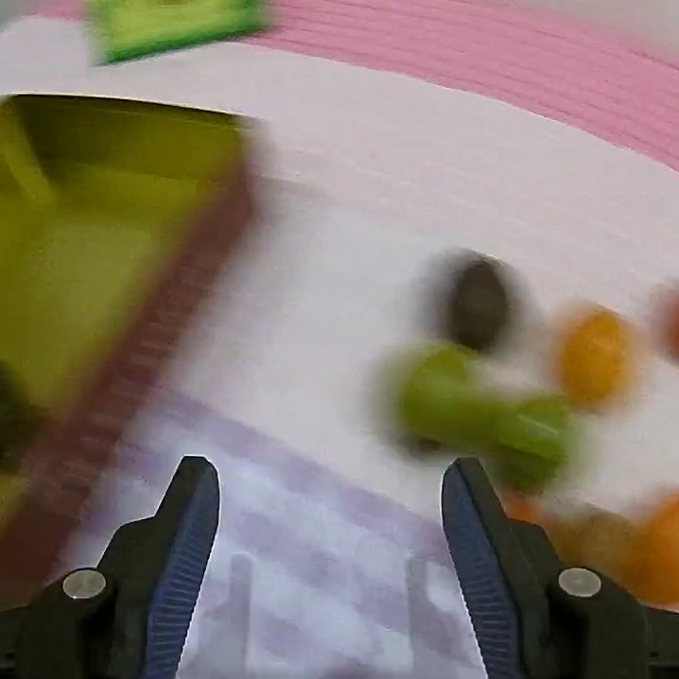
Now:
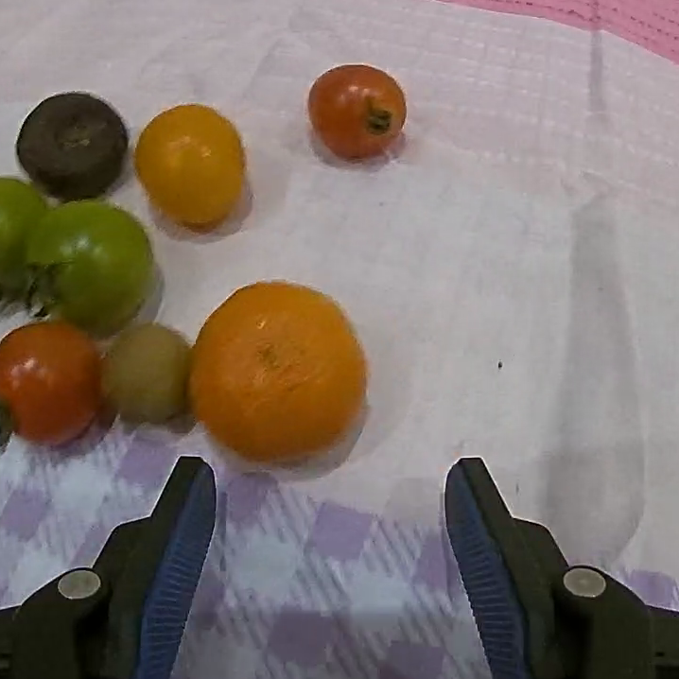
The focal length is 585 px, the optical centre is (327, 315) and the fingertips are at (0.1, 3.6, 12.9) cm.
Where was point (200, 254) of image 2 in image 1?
[598, 435]
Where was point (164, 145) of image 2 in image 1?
[593, 347]
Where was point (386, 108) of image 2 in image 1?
out of view
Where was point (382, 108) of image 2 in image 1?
out of view
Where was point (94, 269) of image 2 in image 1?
[550, 453]
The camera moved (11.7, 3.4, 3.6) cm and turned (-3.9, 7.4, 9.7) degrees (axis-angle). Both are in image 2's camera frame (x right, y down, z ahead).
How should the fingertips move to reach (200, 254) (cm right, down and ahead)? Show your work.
Match in image 1: (598, 435)
Lens distortion: too large to triangulate
Estimated depth: about 17.4 cm
Right of the camera = (x - centre x) * depth / focal length = (200 - 327) * 17.4 / 585 = -3.8 cm
Down from the camera = (y - centre y) * depth / focal length = (254 - 315) * 17.4 / 585 = -1.8 cm
From the fingertips = (right, down, depth) - fingertips = (-3.8, -1.8, 17.4) - (0.1, 3.6, 12.9) = (-3.9, -5.4, 4.5) cm
Is that point where the fingertips would close? no
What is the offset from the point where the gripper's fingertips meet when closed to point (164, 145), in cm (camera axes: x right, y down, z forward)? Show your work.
Match in image 1: (593, 347)
Lens distortion: too large to triangulate
Estimated depth: about 16.2 cm
Right of the camera: about -4.8 cm
Down from the camera: about -5.0 cm
From the fingertips = (right, down, depth) - fingertips = (-4.8, -5.0, 16.2) - (0.1, 3.6, 12.9) = (-4.9, -8.6, 3.3) cm
Is that point where the fingertips would close? no
